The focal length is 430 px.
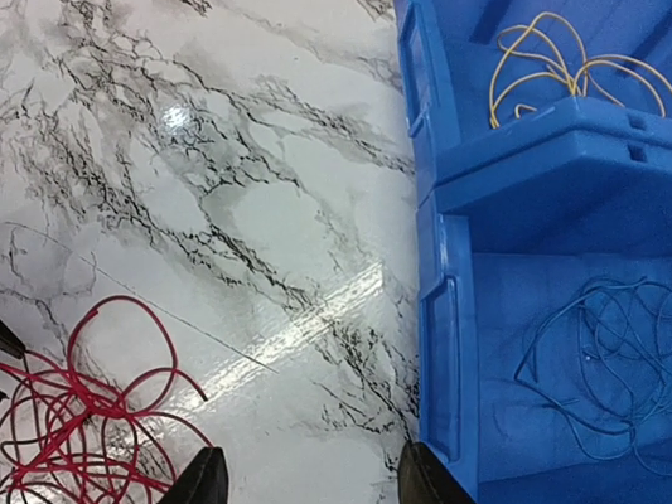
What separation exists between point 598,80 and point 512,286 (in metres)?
0.19

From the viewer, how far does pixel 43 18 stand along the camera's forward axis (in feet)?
0.84

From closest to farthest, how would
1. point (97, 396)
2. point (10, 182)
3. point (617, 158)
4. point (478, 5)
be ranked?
point (617, 158) < point (97, 396) < point (10, 182) < point (478, 5)

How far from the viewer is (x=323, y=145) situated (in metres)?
0.24

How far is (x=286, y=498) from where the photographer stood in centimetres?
19.0

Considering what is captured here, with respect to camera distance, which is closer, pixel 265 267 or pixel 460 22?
pixel 265 267

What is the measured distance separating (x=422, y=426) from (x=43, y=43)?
0.35m

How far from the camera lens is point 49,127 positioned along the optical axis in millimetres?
230

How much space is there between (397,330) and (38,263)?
203 mm

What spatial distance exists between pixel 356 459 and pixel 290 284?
9.5 centimetres

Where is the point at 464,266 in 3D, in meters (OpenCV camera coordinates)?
(0.053, 0.006, 0.174)

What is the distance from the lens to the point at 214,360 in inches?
8.09

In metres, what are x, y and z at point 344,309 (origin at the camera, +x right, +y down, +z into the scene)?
(0.005, 0.029, 0.220)

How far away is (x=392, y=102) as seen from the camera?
259 millimetres

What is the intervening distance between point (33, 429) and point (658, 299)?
0.39 meters

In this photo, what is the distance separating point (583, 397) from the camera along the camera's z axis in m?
0.22

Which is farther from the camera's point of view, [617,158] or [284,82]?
[284,82]

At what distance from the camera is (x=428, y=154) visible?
0.630 feet

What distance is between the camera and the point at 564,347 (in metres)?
0.22

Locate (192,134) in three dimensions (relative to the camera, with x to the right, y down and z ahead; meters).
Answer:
(-0.083, -0.069, 0.238)

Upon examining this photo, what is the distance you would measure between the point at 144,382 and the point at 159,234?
3.08 inches

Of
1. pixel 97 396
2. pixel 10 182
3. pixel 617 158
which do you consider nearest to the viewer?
pixel 617 158

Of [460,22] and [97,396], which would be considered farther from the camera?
[460,22]
